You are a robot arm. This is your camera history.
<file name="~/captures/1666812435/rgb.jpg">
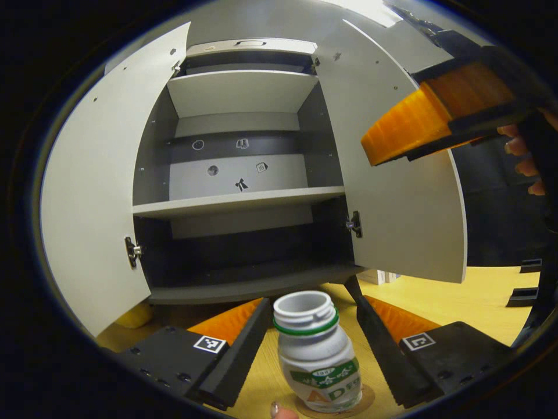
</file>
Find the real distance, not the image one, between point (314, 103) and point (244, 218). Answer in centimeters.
48.9
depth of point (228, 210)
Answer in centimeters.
49.6
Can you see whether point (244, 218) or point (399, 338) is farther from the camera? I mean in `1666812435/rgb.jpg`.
point (244, 218)
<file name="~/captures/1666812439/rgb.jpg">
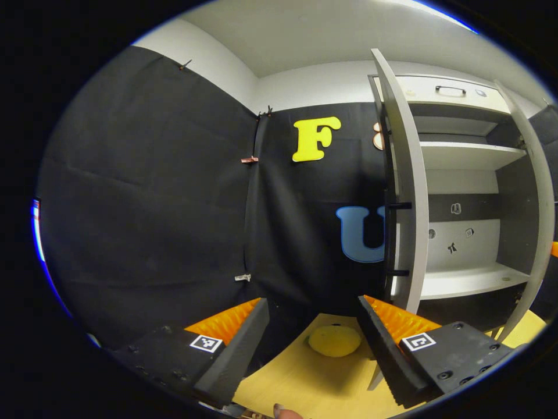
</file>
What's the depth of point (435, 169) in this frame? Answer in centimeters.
49.8
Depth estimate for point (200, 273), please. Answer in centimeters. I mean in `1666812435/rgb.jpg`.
52.7
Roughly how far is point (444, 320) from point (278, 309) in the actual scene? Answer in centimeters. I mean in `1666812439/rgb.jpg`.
93.6
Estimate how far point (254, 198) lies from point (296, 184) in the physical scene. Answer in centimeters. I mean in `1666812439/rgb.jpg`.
24.9
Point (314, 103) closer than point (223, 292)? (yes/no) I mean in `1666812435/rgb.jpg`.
no
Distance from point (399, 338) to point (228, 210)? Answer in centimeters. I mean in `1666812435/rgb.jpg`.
48.5
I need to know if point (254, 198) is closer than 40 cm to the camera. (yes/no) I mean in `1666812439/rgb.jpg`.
no
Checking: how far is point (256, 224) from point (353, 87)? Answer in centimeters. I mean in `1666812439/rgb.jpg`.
129.2
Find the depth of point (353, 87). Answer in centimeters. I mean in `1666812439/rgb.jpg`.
102.0
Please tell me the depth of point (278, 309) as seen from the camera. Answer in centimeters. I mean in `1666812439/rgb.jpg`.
101.9
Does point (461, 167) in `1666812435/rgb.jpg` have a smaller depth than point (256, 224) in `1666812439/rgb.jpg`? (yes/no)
yes
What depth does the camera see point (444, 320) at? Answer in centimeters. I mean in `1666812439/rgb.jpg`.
35.1
